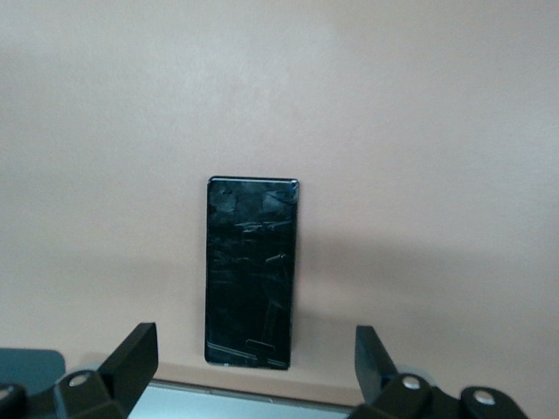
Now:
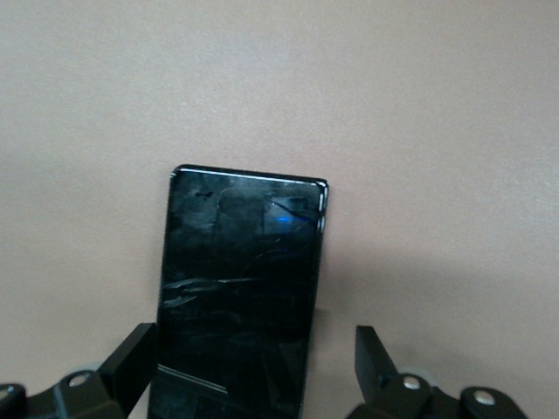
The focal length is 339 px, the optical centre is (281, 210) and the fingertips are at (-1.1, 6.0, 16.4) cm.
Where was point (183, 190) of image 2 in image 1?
[215, 191]
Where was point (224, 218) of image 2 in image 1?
[240, 205]
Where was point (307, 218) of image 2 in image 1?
[286, 202]
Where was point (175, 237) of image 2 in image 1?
[213, 218]
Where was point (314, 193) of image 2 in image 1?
[290, 187]
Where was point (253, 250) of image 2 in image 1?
[258, 221]
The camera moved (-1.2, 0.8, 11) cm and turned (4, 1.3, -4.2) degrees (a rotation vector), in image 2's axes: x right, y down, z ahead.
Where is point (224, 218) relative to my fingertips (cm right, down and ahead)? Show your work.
Match in image 1: (240, 205)
Lens distortion: small
With the camera's turn undone = (240, 205) rotated by (-4, -1.3, 4.2) degrees = (232, 225)
Disparity in x = 232 - 224 = 8 px, too small to triangulate
Estimated depth ~ 14.6 cm
Right of the camera = (x - centre x) * depth / focal length = (224 - 281) * 14.6 / 339 = -2.5 cm
Down from the camera = (y - centre y) * depth / focal length = (218 - 210) * 14.6 / 339 = 0.3 cm
From the fingertips = (right, down, depth) - fingertips = (-2.5, 0.3, 14.6) - (-1.1, 6.0, 16.4) = (-1.4, -5.7, -1.8) cm
Between the fingers? no
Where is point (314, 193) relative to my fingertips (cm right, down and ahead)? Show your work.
Match in image 1: (290, 187)
Lens distortion: small
With the camera's turn undone = (290, 187) rotated by (-4, -1.3, 4.2) degrees = (283, 211)
Disparity in x = 283 - 314 = -31 px
Pixels from centre = 283 - 281 = 2 px
Depth = (focal length * move right - pixels from centre * move ahead) / disparity = (339 * (-1.2) - 2 * 11) / (-31) = (-406.8 - 22) / (-31) = -428.8 / (-31) = 13.8 cm
Right of the camera = (x - centre x) * depth / focal length = (314 - 281) * 13.8 / 339 = 1.3 cm
Down from the camera = (y - centre y) * depth / focal length = (193 - 210) * 13.8 / 339 = -0.7 cm
From the fingertips = (right, down, depth) - fingertips = (1.3, -0.7, 13.8) - (-1.1, 6.0, 16.4) = (2.4, -6.7, -2.6) cm
Between the fingers? no
